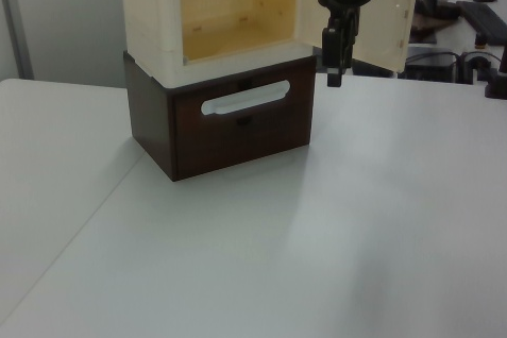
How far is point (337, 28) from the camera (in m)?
0.96
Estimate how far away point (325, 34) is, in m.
0.95
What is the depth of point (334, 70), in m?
1.01
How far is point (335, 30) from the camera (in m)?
0.95
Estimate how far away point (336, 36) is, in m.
0.95
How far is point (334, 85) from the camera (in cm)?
102.1
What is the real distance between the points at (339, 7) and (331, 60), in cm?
7.5
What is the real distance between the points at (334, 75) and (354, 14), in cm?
9.6
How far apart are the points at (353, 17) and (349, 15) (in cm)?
1.4
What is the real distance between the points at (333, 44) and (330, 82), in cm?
7.5
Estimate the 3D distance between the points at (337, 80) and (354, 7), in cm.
11.1
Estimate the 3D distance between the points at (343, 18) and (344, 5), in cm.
2.0
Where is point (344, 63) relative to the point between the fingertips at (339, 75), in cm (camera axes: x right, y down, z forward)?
1.3, -2.6, 1.8
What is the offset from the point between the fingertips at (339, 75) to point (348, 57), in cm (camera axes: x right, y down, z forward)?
1.7, -3.2, 1.0
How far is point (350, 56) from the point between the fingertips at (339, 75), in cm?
3.9
